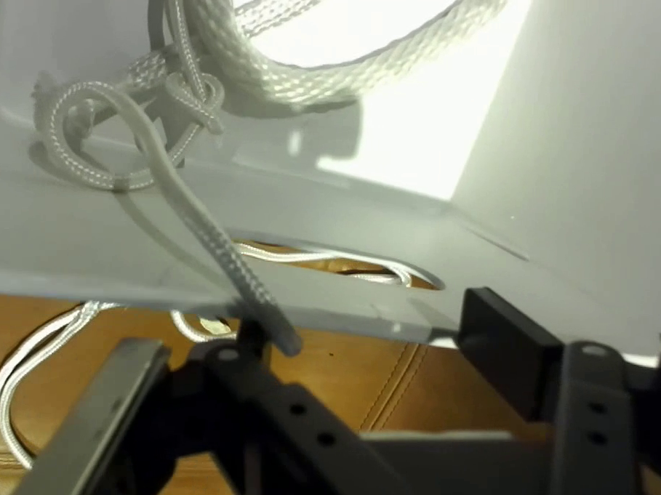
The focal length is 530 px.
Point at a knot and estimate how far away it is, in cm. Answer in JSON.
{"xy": [201, 110], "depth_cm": 26.8}
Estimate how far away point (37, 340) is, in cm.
31.1
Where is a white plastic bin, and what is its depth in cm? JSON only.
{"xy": [541, 180], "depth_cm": 28.5}
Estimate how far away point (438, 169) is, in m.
0.332
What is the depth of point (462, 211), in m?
0.330
